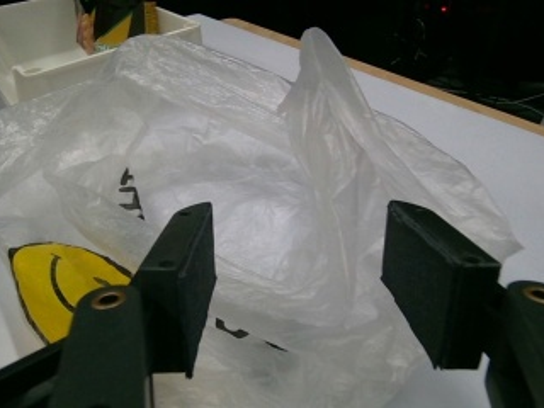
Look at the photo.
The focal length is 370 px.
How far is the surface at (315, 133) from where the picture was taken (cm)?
16.0 centimeters.

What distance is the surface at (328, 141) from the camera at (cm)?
15.4 centimeters.

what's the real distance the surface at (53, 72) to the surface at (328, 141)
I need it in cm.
31.3 centimeters.

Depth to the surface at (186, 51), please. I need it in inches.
10.1 inches.

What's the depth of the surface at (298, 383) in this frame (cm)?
19.5 centimeters.

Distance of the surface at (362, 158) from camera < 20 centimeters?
Yes.

